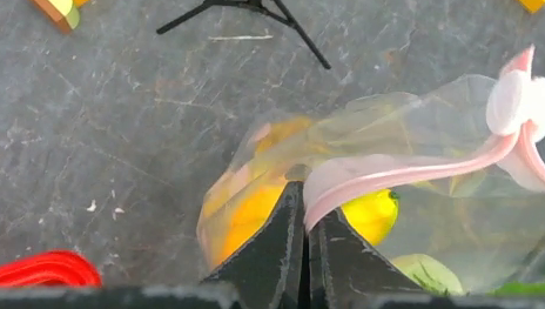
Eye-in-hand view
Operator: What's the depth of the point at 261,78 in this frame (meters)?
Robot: The distance from the camera to the point at 261,78 is 0.548 m.
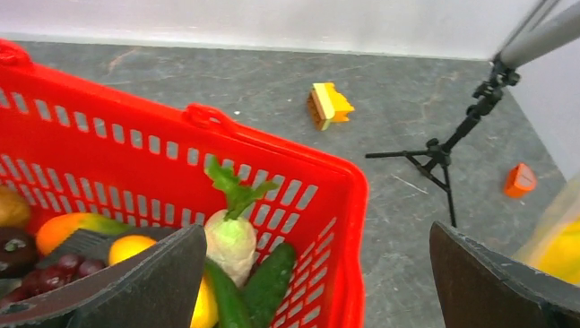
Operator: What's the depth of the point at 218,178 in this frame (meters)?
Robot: The distance from the camera to the point at 218,178 is 0.349 m.
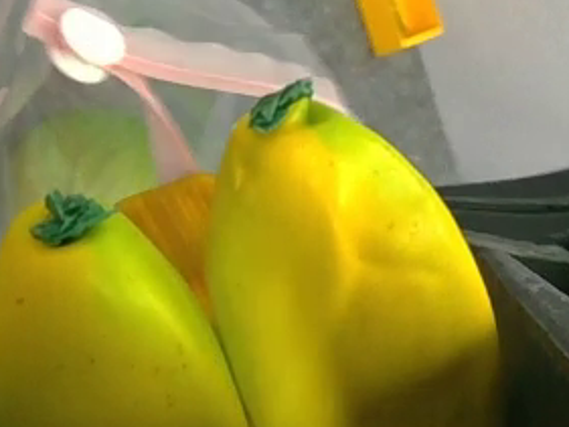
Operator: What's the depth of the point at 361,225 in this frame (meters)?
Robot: The distance from the camera to the point at 361,225 is 0.101 m.
